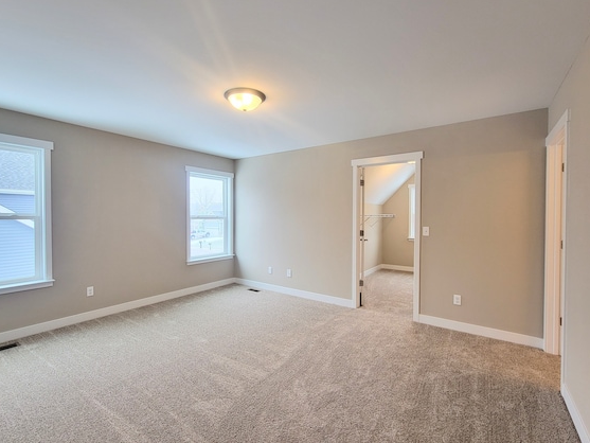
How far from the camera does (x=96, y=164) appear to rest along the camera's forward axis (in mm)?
3706

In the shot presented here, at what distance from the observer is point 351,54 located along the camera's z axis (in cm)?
204

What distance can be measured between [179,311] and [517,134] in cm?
461

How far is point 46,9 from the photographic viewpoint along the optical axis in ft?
4.99

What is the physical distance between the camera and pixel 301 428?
1.84 meters

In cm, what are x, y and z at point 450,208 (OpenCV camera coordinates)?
(185, -16, 355)

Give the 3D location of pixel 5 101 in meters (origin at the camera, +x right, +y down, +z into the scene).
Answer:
(-2.88, -1.19, 2.76)

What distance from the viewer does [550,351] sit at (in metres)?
2.97

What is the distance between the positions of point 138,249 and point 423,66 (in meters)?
4.12

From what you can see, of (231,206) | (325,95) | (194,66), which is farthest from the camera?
(231,206)

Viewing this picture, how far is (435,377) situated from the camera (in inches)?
97.5

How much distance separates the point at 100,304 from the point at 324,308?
10.1 ft

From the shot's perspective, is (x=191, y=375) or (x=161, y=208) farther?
(x=161, y=208)

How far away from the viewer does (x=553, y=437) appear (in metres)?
1.85

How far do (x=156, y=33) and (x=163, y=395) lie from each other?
2505mm

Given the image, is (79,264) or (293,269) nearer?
(79,264)

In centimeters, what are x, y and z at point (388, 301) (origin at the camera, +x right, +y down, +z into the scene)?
(146, 127, 465)

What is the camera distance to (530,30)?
5.87 feet

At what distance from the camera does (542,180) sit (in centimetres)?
306

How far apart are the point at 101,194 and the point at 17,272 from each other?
1248mm

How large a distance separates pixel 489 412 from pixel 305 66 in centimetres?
278

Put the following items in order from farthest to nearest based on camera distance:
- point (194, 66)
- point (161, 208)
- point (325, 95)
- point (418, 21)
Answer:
point (161, 208)
point (325, 95)
point (194, 66)
point (418, 21)

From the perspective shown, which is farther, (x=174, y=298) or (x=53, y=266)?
(x=174, y=298)
